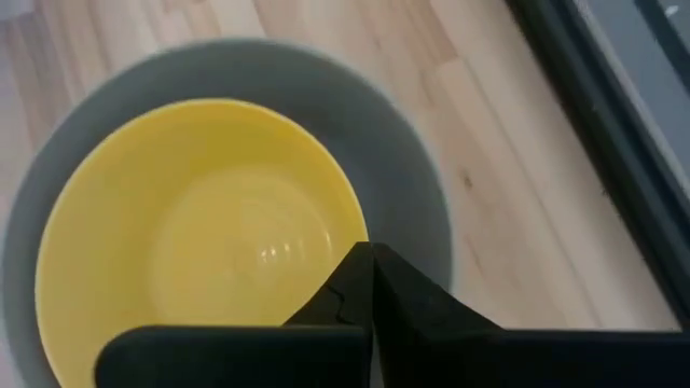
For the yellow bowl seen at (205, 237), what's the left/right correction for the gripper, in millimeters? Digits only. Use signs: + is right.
-66
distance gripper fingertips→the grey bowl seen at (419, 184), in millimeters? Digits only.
48
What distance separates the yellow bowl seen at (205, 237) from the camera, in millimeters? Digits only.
142
